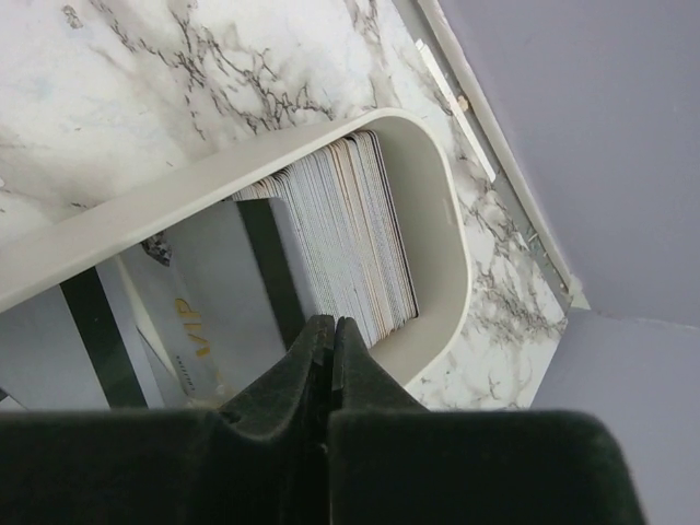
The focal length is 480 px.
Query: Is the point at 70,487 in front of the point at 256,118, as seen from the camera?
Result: Yes.
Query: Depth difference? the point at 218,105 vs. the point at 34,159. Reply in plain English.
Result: From the viewpoint, the point at 218,105 is farther than the point at 34,159 by approximately 4.0 centimeters.
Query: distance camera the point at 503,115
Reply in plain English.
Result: The depth at the point at 503,115 is 33.6 centimeters.
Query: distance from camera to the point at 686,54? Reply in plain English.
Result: The distance from the camera to the point at 686,54 is 23.5 centimeters.
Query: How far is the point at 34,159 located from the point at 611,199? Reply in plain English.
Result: The distance of the point at 34,159 from the point at 611,199 is about 35.3 centimeters.
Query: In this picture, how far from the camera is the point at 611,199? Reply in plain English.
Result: The point at 611,199 appears at a camera distance of 34.6 centimeters.
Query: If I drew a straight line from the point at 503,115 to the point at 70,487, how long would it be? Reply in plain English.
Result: The vector from the point at 503,115 to the point at 70,487 has a length of 35.2 centimeters.
